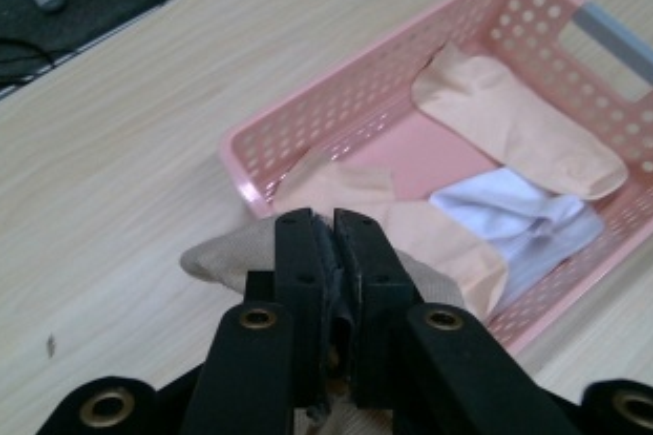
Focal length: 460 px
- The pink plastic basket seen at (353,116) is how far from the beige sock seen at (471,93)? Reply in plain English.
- About 110 millimeters.
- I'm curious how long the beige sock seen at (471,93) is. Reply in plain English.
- That's around 177 millimeters.
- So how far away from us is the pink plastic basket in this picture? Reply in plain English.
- The camera is 383 millimeters from the pink plastic basket.
